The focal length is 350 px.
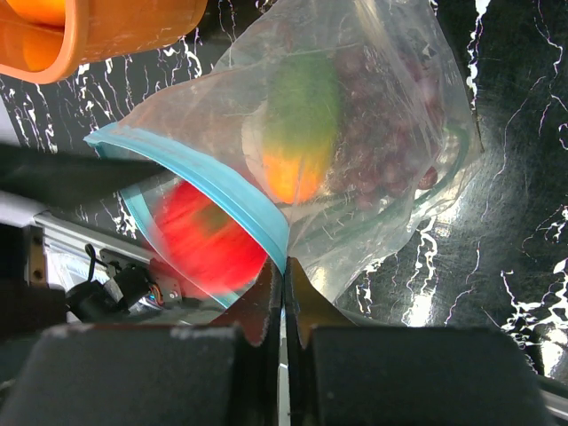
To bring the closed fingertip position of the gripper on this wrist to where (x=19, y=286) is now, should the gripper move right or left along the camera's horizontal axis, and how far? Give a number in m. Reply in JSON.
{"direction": "left", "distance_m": 0.137}

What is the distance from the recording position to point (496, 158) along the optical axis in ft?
0.991

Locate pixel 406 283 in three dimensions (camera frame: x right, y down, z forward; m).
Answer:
(0.138, 0.077, 0.403)

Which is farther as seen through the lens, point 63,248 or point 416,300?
point 63,248

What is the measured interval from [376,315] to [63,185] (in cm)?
38.5

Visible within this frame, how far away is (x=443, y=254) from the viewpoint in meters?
0.366

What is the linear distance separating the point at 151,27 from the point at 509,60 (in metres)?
0.295

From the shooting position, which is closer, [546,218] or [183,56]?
[546,218]

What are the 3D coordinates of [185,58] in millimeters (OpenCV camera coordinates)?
(-118, -182, 396)

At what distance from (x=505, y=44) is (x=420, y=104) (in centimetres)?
7.4

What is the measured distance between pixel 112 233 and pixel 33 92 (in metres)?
0.259

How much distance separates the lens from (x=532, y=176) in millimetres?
296

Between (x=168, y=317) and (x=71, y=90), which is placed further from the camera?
(x=168, y=317)

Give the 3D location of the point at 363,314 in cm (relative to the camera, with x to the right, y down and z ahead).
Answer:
(9.9, 12.8, 45.4)

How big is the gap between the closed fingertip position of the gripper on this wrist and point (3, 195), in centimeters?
12.8

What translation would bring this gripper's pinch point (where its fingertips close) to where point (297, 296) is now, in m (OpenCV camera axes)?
(0.005, 0.003, -0.053)

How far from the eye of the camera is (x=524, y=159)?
0.960ft

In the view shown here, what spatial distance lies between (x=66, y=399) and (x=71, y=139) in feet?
2.112

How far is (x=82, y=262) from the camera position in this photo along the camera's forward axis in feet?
2.415

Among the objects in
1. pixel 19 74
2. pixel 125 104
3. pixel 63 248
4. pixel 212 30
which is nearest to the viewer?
pixel 19 74

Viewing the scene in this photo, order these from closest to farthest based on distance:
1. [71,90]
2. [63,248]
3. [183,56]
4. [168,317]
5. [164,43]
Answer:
[164,43], [183,56], [71,90], [168,317], [63,248]

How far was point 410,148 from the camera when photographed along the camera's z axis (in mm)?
283

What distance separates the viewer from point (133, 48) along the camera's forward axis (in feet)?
0.996

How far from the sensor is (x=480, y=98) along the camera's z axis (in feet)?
0.942

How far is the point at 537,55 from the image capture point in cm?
25.9

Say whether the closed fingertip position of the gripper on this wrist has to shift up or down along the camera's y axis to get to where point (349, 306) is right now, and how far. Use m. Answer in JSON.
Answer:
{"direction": "down", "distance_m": 0.099}

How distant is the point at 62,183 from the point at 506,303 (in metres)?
0.402
